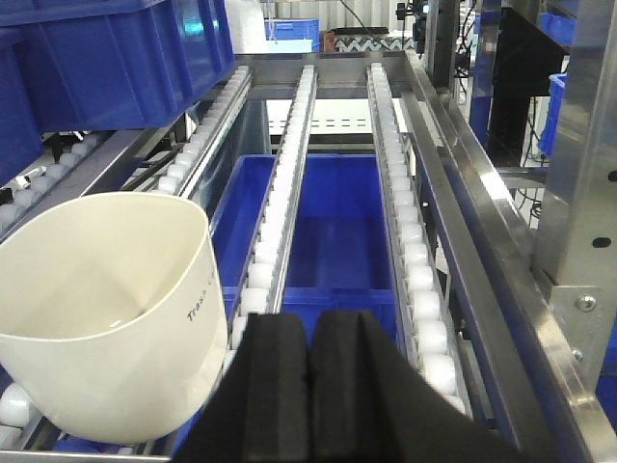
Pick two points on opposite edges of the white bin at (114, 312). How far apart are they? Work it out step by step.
Real span ≈ 16.8 cm
Opposite edges: (114, 193), (114, 442)
Apparent span = 442 − 193 = 249 px
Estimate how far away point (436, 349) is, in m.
0.378
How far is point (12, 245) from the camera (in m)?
0.313
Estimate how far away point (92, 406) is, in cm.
27.0
